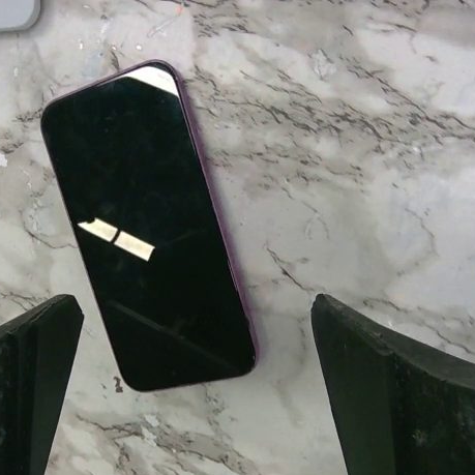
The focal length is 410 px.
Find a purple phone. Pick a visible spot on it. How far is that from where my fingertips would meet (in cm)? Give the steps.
Where the fingertips would meet: pixel (193, 304), depth ≈ 14.9 cm
Purple phone: pixel (119, 135), depth ≈ 18.0 cm
Ahead = object depth - fingertip depth = 18.0 - 14.9 = 3.1 cm
Right of the fingertips ≈ -3.4 cm
Down from the fingertips ≈ -7.1 cm
Straight-line distance = √(ahead² + right² + down²) = √(3.1² + (-3.4)² + (-7.1)²) = 8.5 cm
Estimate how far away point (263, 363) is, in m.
0.196
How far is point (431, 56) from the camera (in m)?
0.154
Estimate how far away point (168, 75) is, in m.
0.172
